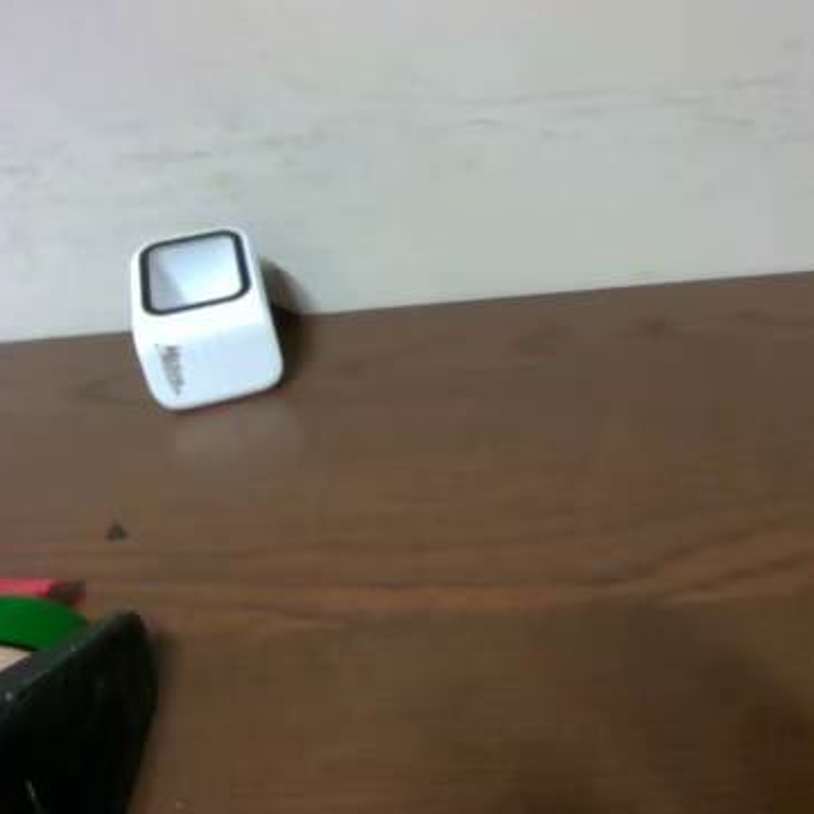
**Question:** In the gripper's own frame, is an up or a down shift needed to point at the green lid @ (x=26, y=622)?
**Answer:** down

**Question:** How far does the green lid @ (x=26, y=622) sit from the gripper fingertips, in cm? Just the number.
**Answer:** 23.3

